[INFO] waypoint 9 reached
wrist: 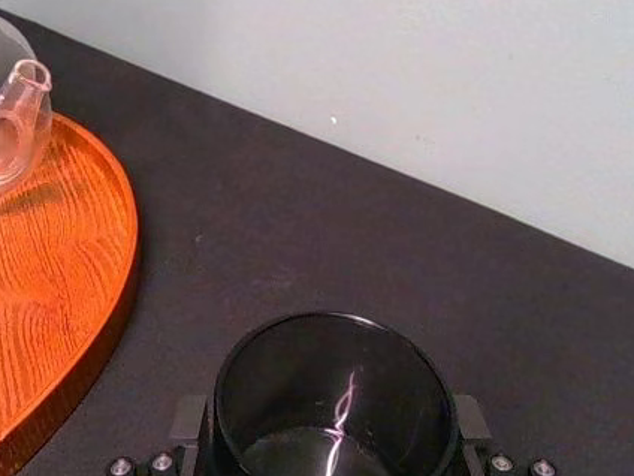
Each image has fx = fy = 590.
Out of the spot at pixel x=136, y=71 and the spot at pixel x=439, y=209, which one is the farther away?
the spot at pixel x=136, y=71
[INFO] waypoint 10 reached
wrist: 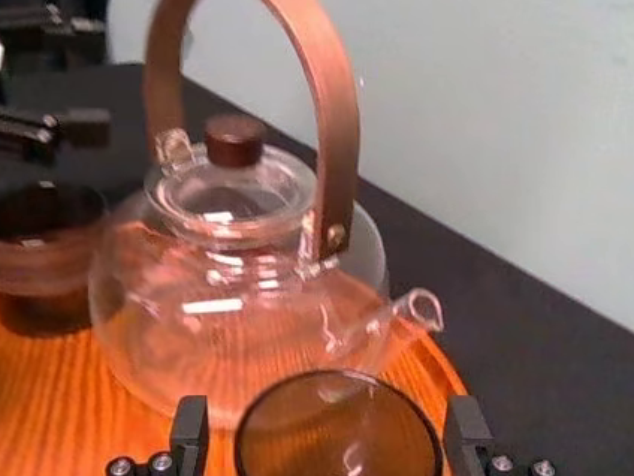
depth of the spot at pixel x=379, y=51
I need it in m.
roughly 0.474 m
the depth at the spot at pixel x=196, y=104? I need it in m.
roughly 0.678 m
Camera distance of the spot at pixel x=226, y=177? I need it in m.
roughly 0.258 m
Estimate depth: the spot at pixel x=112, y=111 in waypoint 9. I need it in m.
roughly 0.413 m
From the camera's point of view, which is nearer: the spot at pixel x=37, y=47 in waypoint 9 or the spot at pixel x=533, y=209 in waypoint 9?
the spot at pixel x=533, y=209 in waypoint 9
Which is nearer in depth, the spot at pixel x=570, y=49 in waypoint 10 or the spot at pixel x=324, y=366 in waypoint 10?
the spot at pixel x=324, y=366 in waypoint 10
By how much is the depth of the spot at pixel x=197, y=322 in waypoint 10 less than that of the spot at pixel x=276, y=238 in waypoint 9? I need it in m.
0.073 m
